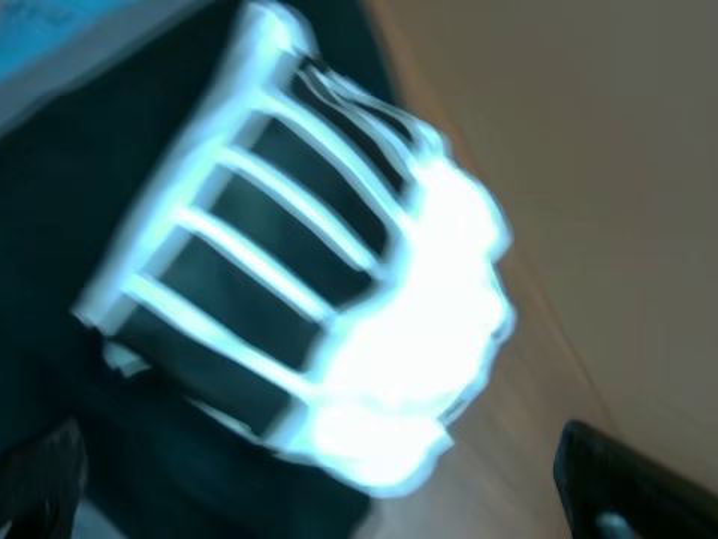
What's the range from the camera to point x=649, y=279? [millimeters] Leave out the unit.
545
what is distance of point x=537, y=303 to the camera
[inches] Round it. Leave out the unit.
25
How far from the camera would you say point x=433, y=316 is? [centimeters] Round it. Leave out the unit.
23
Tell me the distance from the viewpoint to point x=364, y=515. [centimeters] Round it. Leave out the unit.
25
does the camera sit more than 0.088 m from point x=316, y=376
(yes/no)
yes
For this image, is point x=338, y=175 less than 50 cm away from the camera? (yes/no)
yes
